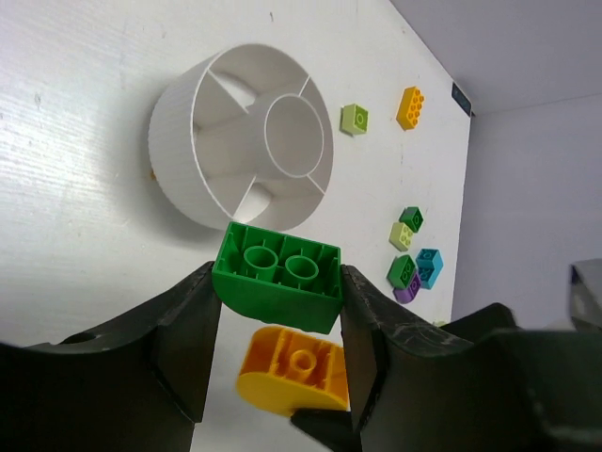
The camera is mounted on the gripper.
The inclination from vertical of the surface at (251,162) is 0°.
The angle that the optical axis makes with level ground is 44°.
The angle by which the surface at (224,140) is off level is 89°.
